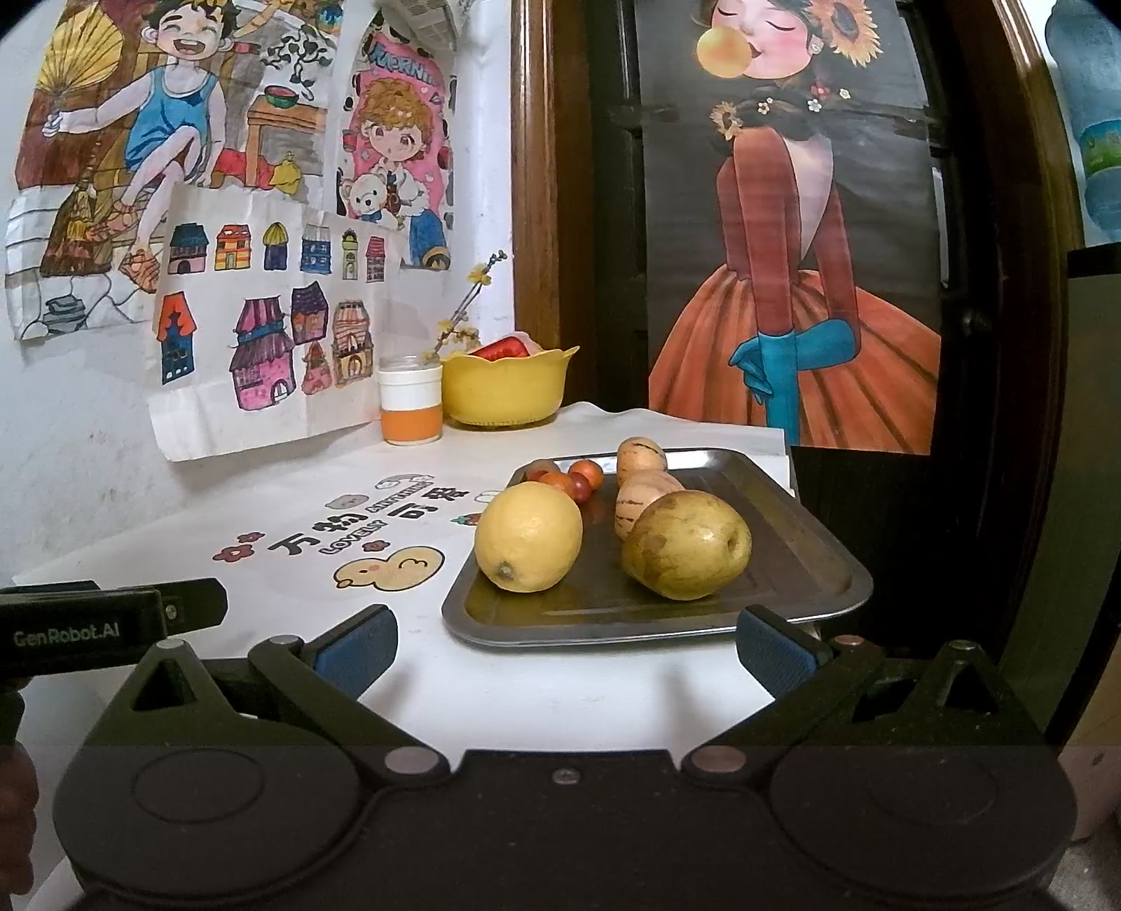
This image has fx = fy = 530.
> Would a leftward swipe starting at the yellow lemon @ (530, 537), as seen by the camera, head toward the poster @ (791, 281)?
No.
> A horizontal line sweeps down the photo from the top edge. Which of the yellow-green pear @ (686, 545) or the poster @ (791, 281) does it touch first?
The poster.
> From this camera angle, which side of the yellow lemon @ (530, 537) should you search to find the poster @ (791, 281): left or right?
Right.
